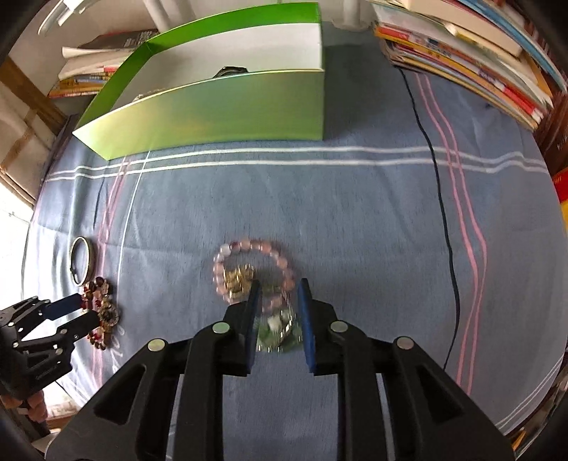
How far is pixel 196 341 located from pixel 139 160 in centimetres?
22.3

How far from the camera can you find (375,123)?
0.567ft

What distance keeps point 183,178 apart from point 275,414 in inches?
8.35

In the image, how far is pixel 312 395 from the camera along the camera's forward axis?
119 millimetres

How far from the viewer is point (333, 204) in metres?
0.16

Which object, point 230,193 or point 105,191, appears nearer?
point 230,193

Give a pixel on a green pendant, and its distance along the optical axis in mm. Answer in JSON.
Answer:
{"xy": [275, 330], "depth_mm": 133}

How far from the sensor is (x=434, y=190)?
14.8 cm

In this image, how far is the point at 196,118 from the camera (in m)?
0.15

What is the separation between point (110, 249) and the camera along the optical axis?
17.5 centimetres

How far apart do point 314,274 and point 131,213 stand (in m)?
0.18

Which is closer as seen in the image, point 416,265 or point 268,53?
point 416,265

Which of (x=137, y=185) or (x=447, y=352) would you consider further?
(x=137, y=185)

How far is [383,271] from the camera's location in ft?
0.46

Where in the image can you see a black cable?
(440, 199)

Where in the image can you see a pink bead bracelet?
(249, 246)

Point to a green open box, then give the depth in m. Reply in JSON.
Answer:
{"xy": [213, 110], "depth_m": 0.144}

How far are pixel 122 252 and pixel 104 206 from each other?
0.07 metres

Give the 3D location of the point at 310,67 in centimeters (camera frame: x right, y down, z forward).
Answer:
(3.4, -19.5, 20.5)

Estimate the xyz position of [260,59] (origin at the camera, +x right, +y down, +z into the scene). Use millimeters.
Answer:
(-28, -224, 221)

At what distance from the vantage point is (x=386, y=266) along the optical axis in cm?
14.0
